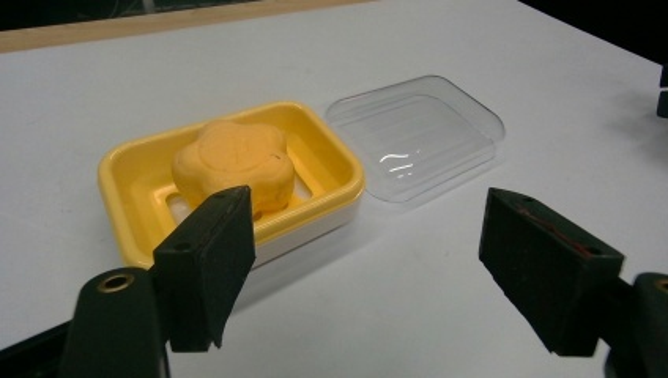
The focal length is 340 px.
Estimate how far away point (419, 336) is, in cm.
17.4
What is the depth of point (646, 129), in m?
0.331
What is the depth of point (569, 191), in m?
0.260
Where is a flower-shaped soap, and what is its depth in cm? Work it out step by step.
Position in the image: (235, 156)
Opposite edges: (174, 161), (293, 171)
Apparent size = sqrt((293 - 174)^2 + (171 - 161)^2) = 119 px
Real size: about 6.1 cm
Distance = focal length * real size / apparent size = 340 * 6.1 / 119 = 17.4 cm
